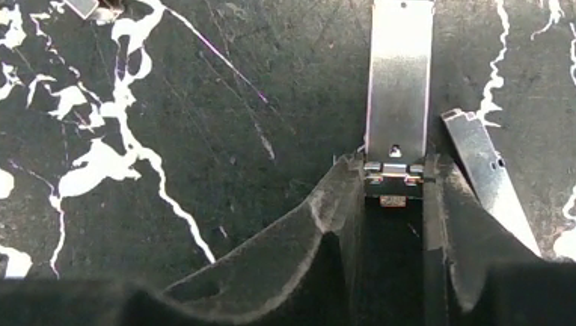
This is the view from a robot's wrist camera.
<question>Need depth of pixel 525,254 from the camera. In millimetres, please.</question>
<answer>Somewhere near 85 mm.</answer>
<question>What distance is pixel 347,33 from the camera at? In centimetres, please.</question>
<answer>Around 15.0 cm.</answer>
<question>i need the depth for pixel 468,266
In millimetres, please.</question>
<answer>It's 81 mm away.</answer>
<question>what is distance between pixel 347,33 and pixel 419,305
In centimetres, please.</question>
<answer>6.7 cm or so.</answer>
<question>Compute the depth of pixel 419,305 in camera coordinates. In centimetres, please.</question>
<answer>Depth: 15.7 cm.</answer>
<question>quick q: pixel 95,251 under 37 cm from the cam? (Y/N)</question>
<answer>Y</answer>
